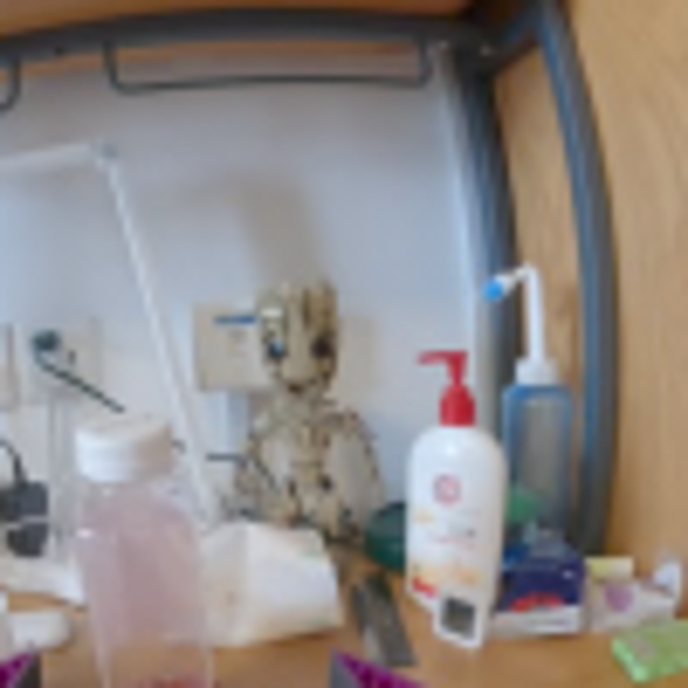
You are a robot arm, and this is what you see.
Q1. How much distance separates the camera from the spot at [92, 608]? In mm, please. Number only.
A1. 215

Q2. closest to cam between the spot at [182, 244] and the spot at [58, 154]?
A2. spot at [58, 154]

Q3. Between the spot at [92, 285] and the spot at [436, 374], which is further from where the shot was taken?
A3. spot at [436, 374]

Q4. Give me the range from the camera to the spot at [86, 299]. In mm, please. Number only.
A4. 562

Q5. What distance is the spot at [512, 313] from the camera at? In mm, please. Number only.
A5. 622

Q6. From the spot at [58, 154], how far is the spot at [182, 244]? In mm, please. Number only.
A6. 160

